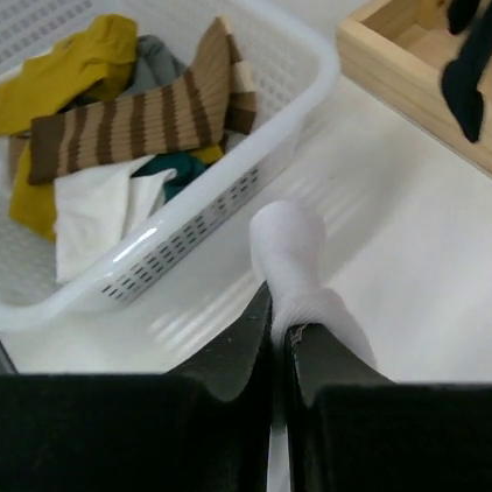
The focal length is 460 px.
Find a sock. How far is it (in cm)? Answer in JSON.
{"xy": [180, 116], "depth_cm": 35.3}
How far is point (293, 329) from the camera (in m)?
0.102
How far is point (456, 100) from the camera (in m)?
0.214
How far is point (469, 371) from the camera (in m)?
0.292
